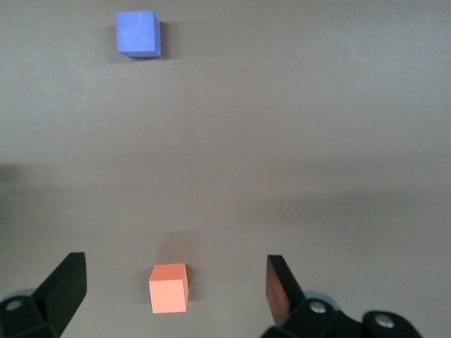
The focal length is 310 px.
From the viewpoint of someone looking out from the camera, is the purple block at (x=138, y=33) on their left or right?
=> left
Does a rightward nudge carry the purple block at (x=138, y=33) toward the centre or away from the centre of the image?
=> toward the centre
